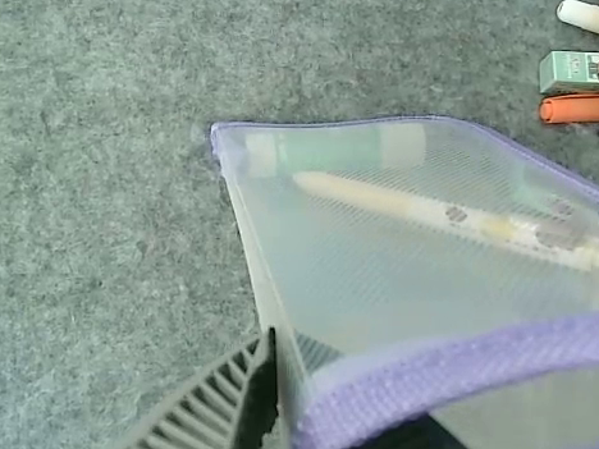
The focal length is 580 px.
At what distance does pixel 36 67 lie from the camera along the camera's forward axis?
0.28 m

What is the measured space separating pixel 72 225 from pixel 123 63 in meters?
0.08

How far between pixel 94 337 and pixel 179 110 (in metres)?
0.11

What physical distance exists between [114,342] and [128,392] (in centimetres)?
2.4

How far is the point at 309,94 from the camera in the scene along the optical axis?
291 millimetres

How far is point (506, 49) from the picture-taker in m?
0.30

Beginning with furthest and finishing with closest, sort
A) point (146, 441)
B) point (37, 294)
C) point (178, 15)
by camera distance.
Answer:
point (178, 15) > point (37, 294) > point (146, 441)

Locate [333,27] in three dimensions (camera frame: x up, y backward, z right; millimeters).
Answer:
(99, -296, 17)

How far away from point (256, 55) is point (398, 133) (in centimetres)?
8.0

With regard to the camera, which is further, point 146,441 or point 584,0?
point 584,0

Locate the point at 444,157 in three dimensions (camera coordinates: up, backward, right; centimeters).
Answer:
(3.0, -26.2, 6.6)

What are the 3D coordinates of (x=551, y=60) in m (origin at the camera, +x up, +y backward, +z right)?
(0.082, -0.290, 0.126)

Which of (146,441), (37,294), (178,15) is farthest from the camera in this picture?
(178,15)

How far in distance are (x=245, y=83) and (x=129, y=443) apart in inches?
8.70

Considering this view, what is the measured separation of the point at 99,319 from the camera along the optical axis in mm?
270

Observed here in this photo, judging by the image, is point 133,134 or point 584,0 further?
point 584,0

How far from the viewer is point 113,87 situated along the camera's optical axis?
285 millimetres

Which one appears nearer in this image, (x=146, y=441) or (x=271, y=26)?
(x=146, y=441)

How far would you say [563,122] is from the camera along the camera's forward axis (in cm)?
29.3

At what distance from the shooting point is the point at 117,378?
0.877ft

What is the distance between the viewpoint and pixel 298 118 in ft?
0.95

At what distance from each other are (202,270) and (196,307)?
0.058ft

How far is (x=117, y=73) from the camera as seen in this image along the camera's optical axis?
0.937 feet
